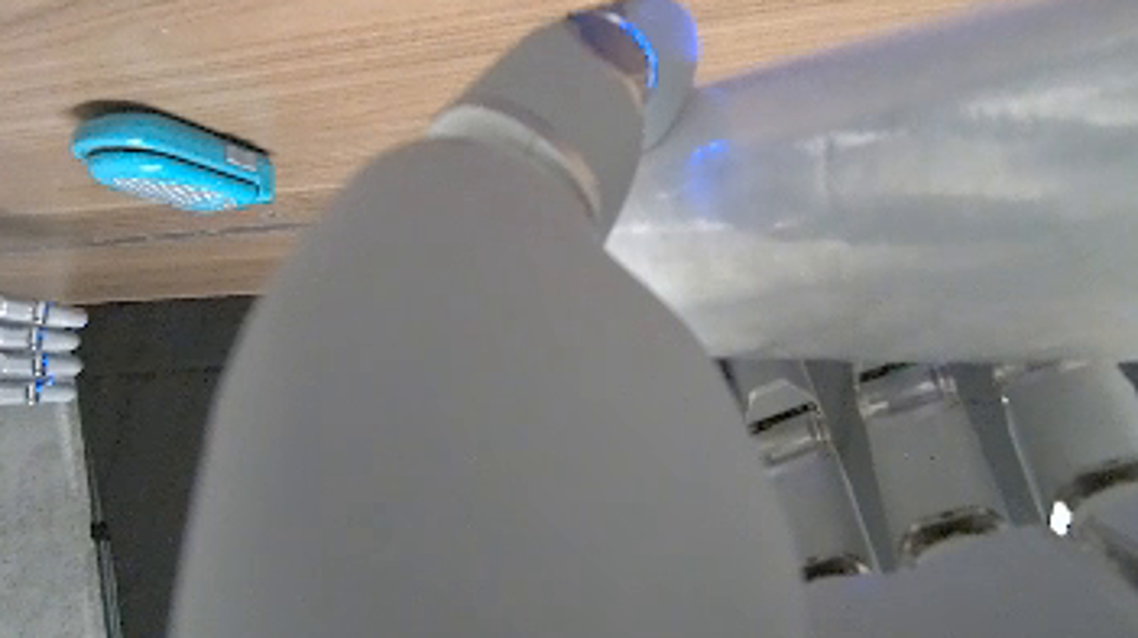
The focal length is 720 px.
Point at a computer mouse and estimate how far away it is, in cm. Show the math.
Position in the image: (173, 163)
Opposite edges: (161, 201), (186, 124)
Size in the image = sqrt((186 - 161)^2 + (201 - 124)^2) = 81 px
Real size ≈ 4.0 cm
Distance = focal length * real size / size in the image = 720 * 4.0 / 81 = 35.6 cm
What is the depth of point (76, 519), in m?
1.070
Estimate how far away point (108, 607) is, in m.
1.096
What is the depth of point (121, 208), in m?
0.507
